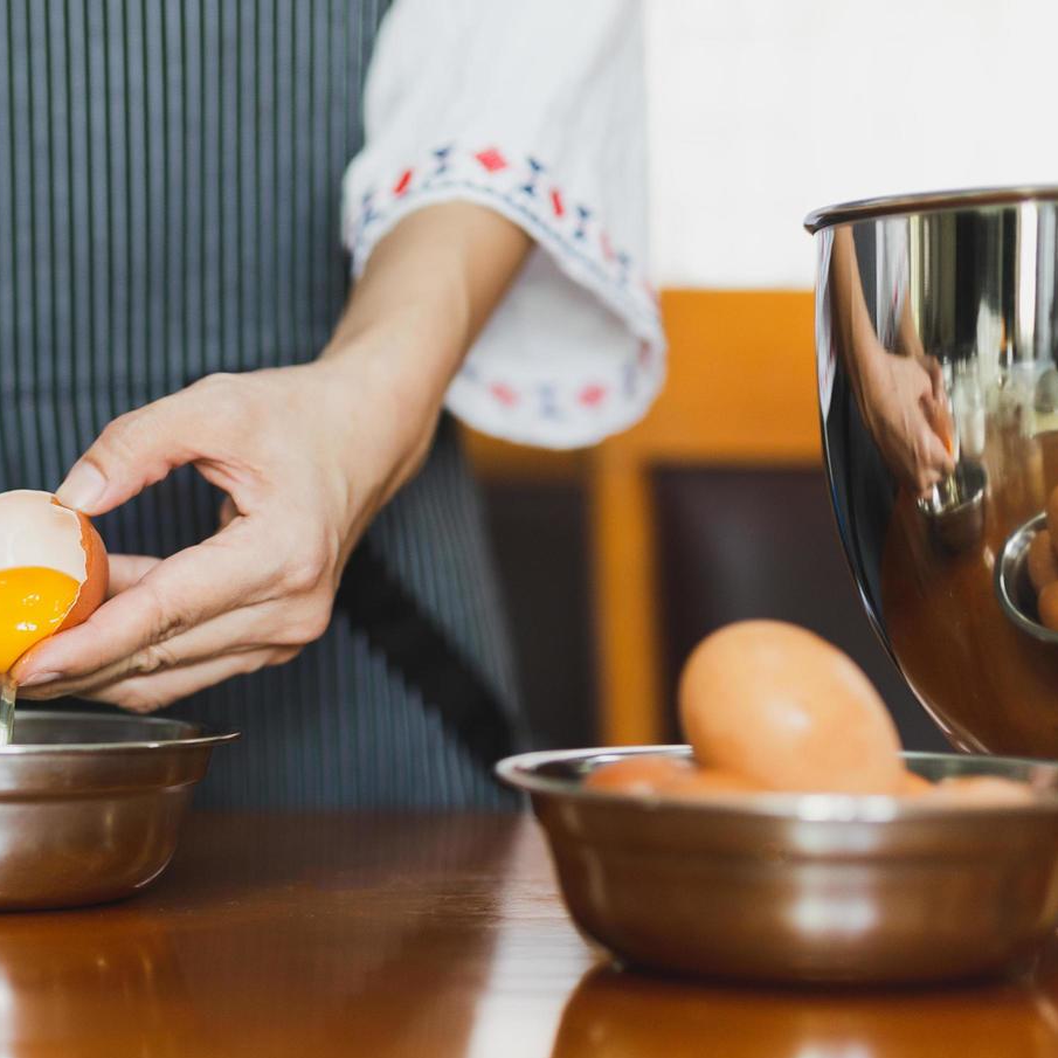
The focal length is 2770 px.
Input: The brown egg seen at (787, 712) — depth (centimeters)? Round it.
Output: 65 cm
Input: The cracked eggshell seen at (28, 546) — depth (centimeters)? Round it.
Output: 80 cm
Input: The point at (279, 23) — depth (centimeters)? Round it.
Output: 107 cm
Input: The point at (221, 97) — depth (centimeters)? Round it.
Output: 107 cm
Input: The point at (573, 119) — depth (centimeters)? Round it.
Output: 103 cm
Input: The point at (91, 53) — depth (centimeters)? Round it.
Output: 106 cm
